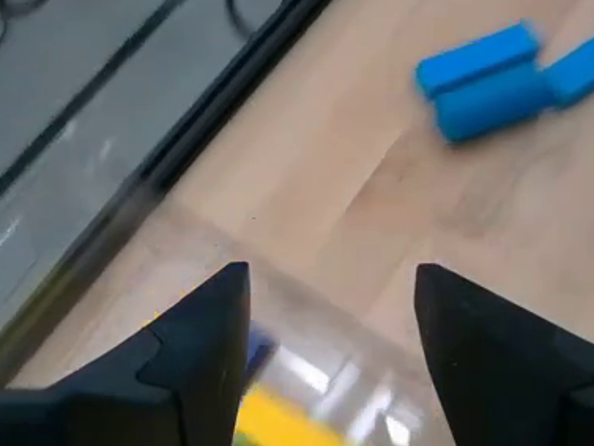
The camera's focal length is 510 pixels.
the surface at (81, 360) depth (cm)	31.5
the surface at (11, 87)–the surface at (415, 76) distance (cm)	178.4
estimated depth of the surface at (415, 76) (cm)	33.5
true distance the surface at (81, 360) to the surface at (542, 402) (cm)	30.7
